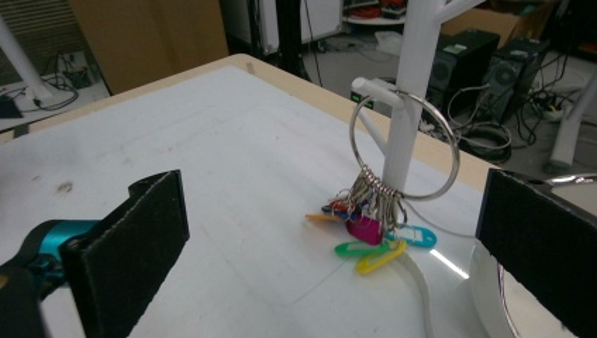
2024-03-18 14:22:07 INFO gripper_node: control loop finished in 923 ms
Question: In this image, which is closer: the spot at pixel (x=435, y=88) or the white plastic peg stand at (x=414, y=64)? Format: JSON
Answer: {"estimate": "white plastic peg stand at (x=414, y=64)"}

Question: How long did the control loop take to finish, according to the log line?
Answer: The control loop finished in 923 ms.

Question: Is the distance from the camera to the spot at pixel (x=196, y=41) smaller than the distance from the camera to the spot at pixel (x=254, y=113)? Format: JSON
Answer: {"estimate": false}

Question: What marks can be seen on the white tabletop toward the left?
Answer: Faint smudges and dark spots

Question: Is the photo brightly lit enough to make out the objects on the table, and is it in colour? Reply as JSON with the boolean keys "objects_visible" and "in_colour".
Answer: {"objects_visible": true, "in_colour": true}

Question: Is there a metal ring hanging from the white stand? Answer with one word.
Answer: Yes

